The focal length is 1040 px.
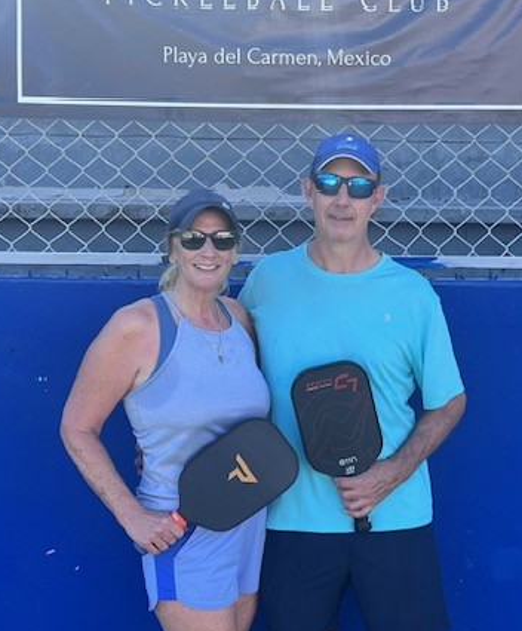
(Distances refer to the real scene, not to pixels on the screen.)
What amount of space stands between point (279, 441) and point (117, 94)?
1196 millimetres

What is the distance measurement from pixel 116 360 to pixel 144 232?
1.99 metres

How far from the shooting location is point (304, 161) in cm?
426

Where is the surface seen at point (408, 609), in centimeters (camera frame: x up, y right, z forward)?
(-76, 38, 271)

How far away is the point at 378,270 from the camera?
8.91ft

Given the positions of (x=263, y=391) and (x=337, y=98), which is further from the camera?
(x=337, y=98)

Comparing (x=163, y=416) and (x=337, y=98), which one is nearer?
(x=163, y=416)

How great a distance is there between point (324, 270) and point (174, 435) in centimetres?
61

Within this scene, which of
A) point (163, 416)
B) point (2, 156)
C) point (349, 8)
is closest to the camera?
point (163, 416)

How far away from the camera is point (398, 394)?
2710 mm

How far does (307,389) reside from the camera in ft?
8.50

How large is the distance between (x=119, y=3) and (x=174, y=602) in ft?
5.50

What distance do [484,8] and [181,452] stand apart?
1599mm

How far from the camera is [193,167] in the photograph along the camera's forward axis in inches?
165

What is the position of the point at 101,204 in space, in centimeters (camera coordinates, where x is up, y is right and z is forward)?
(43, -62, 405)

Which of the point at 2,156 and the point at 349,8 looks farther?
the point at 2,156

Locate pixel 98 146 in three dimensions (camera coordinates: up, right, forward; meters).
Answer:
(0.69, -0.67, 4.28)

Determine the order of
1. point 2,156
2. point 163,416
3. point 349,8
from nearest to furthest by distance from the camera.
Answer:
point 163,416
point 349,8
point 2,156

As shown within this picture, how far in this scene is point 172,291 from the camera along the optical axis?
2.57 metres

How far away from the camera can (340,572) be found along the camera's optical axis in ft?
8.91

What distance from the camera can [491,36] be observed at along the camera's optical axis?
10.0ft

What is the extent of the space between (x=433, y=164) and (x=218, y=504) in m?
2.50

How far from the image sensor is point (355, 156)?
264 cm
